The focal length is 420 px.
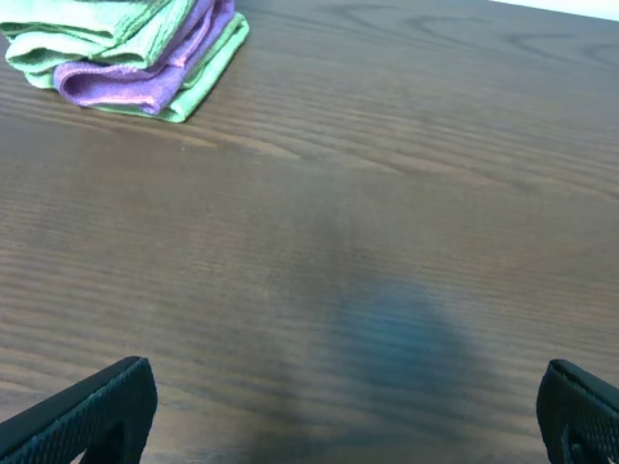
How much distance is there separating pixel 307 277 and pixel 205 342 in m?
0.07

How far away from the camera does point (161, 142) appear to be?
0.31 metres

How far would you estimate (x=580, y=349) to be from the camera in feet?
0.74

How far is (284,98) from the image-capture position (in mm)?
355

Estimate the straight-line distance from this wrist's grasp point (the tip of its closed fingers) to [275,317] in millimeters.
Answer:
138

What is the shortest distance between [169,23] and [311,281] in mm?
215

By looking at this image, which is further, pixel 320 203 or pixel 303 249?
pixel 320 203

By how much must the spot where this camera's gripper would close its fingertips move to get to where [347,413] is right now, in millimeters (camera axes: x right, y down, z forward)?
(12, 54, 106)

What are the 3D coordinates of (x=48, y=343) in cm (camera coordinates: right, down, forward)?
(-12.9, 5.5, 21.7)

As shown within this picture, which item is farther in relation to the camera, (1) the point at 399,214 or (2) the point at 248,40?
(2) the point at 248,40

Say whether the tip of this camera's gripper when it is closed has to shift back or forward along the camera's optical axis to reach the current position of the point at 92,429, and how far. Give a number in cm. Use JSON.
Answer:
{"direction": "back", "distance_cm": 1.8}

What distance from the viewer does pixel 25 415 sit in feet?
0.23

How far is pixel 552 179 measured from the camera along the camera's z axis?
0.31 metres

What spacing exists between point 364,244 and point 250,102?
0.539 feet

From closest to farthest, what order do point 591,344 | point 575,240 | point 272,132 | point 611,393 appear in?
point 611,393 → point 591,344 → point 575,240 → point 272,132

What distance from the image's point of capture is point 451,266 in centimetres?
25.6

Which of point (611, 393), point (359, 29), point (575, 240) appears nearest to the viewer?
point (611, 393)

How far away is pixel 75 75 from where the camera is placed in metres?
0.31

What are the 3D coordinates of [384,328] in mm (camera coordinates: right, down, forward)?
(42, 53, 229)

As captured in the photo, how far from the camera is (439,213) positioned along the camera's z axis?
0.930ft

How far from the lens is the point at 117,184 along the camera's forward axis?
285 mm

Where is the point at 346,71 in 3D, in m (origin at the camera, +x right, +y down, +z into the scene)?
(0.035, -0.149, 0.387)

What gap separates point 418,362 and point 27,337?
7.81 inches

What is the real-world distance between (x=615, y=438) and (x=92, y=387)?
0.301 ft

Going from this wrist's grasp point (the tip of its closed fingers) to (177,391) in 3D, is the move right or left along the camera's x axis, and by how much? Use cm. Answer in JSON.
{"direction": "left", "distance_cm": 7.0}

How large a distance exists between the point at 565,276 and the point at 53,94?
0.40 m
